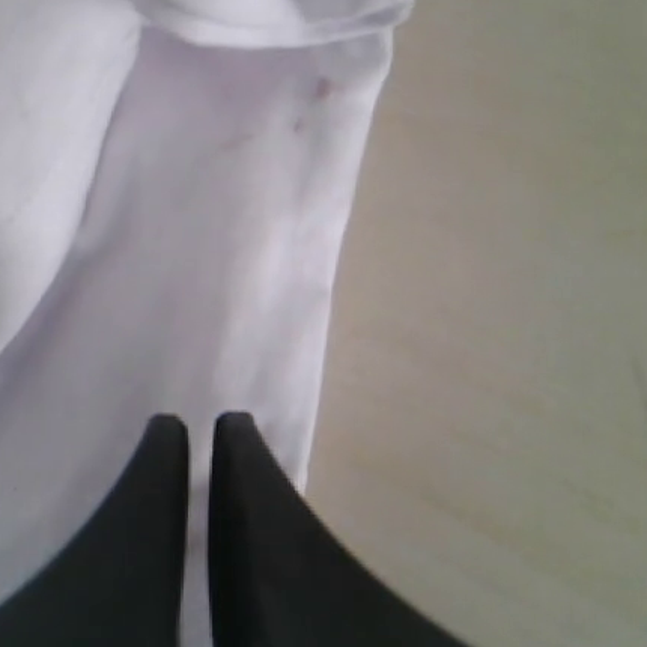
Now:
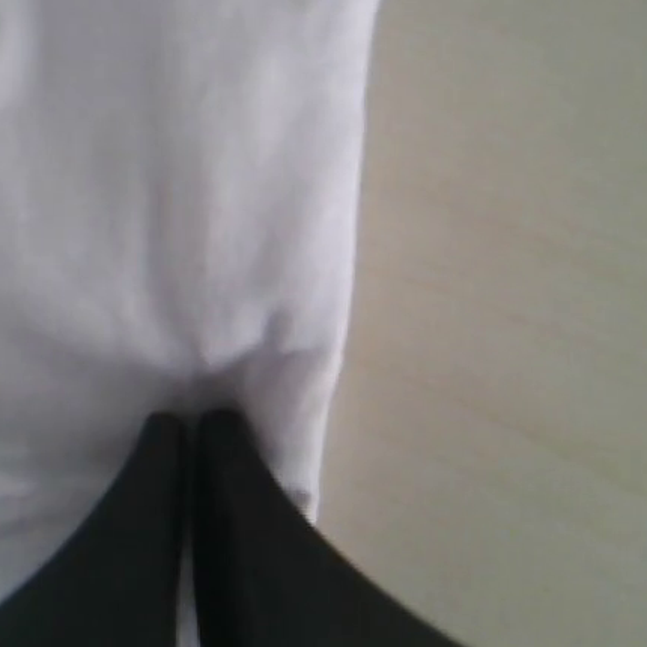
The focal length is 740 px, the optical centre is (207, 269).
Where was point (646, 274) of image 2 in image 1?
[575, 418]
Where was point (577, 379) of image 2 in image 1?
[528, 493]
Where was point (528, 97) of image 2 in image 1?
[491, 289]
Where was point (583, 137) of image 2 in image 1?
[529, 319]
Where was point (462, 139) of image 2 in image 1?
[446, 314]
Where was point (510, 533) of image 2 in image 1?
[480, 609]
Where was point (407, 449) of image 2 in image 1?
[404, 538]
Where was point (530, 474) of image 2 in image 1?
[494, 563]
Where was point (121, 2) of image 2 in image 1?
[219, 212]
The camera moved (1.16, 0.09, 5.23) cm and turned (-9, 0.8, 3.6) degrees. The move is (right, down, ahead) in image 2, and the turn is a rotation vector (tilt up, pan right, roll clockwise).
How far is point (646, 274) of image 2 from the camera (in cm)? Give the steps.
Same point in image 1: (575, 418)
Lens distortion: small
With the camera's turn undone = (575, 418) rotated by (9, -0.8, -3.6) degrees = (561, 277)
Parallax in x = 561 - 646 = -85 px
Pixels from centre = 561 - 207 = 354 px
Depth = (focal length * move right - pixels from centre * move ahead) / parallax = (740 * 1.16 - 354 * 5.23) / (-85) = (858.4 - 1851.42) / (-85) = -993.02 / (-85) = 11.7 cm
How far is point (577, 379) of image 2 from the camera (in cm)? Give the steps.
Same point in image 1: (528, 493)
Lens distortion: small
With the camera's turn undone = (528, 493) rotated by (9, -0.8, -3.6) degrees = (515, 351)
Parallax in x = 515 - 577 = -62 px
Pixels from centre = 515 - 207 = 308 px
Depth = (focal length * move right - pixels from centre * move ahead) / parallax = (740 * 1.16 - 308 * 5.23) / (-62) = (858.4 - 1610.84) / (-62) = -752.44 / (-62) = 12.1 cm
